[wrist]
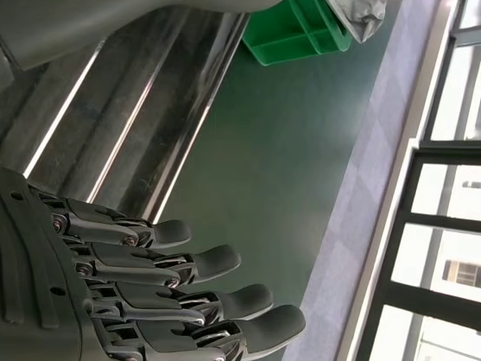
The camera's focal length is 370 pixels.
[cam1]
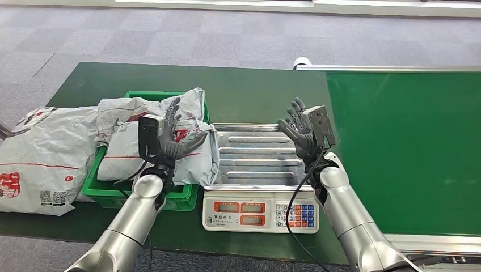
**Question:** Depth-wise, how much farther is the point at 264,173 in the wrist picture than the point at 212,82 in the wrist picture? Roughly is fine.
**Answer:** 0.2 m.

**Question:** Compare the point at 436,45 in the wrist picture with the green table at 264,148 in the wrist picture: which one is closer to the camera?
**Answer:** The green table at 264,148 in the wrist picture.

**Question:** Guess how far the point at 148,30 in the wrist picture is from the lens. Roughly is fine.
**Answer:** 0.3 m.

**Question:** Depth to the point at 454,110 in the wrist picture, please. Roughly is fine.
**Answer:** 3.2 m.

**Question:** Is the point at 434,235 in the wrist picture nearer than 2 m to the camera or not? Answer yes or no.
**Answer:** No.

